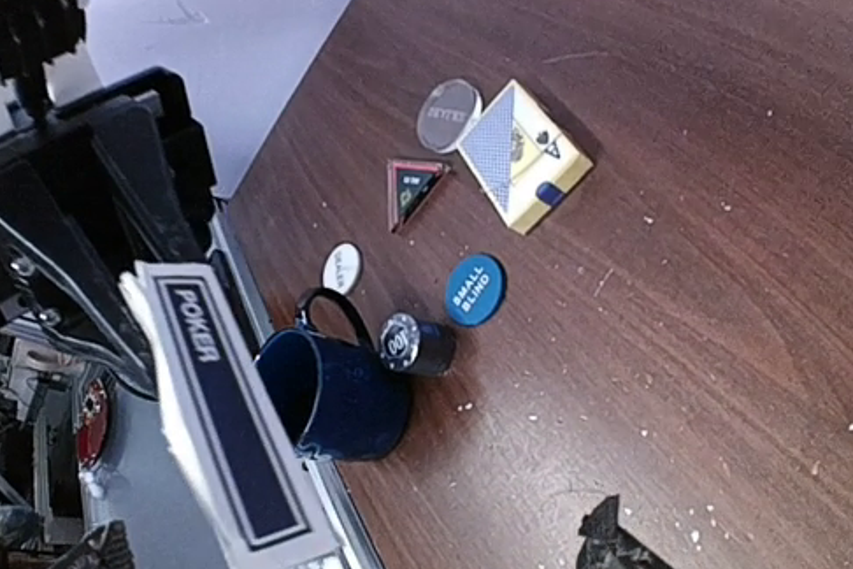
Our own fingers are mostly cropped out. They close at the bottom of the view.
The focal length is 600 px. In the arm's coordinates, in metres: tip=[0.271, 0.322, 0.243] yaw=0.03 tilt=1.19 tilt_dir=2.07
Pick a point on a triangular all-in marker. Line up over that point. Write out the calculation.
Triangular all-in marker: pixel (413, 178)
Going straight down, the gripper lands at: (355, 563)
Gap right in the picture ≈ -0.166 m (measured parallel to the ground, though from here the point appears right of the landing spot)
Gap up in the picture ≈ 0.296 m
Picture right, in the arm's axes = (cos(yaw), sin(yaw)) = (cos(0.03), sin(0.03)) = (1.000, 0.030)
Picture up, in the arm's axes = (-sin(yaw), cos(yaw)) = (-0.030, 1.000)
Move = gap right × picture right + gap up × picture up = -0.166 × (1.000, 0.030) + 0.296 × (-0.030, 1.000) = (-0.175, 0.291) m
Goal = tip + move = (0.271, 0.322) + (-0.175, 0.291) = (0.096, 0.613) m
Length of the move = √((-0.175)² + 0.291²) = 0.340 m
Lined up already (within 0.02 m)? 0.340 ≥ 0.02, so no
